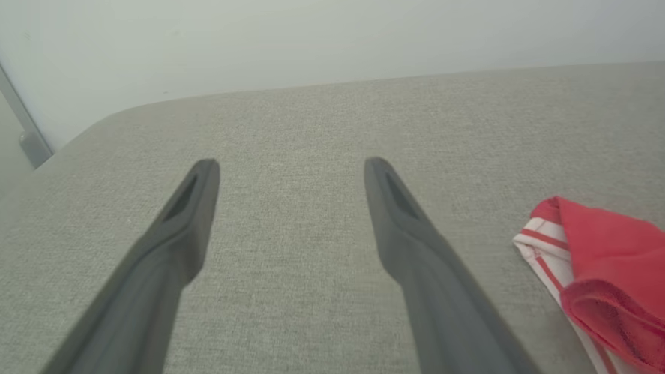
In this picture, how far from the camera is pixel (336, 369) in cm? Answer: Roughly 19.2 cm
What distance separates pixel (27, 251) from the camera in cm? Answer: Roughly 28.0 cm
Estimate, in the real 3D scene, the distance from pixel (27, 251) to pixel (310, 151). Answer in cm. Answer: Roughly 24.7 cm
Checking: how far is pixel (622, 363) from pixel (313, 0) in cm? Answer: Roughly 56.9 cm
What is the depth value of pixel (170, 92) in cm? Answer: Roughly 69.8 cm
